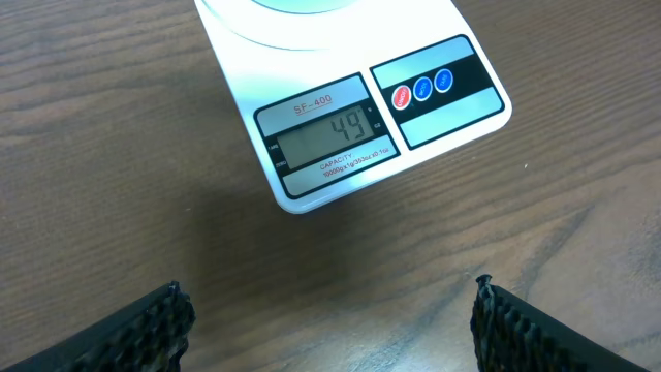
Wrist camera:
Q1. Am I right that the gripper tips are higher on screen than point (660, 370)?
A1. Yes.

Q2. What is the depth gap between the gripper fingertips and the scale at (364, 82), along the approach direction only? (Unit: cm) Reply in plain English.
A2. Counting only the direction the gripper points, the scale at (364, 82) is ahead of the jaw tips by 13.4 centimetres.

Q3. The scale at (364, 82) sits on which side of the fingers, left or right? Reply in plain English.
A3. With the gripper as reference, the scale at (364, 82) sits to the right.

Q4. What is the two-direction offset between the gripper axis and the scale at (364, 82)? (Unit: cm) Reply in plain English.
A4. In gripper coordinates, pointing the fingers straight at the scale at (364, 82) calls for a shift of 1.9 centimetres right and 4.0 centimetres up.

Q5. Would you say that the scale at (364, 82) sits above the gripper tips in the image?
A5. Yes.

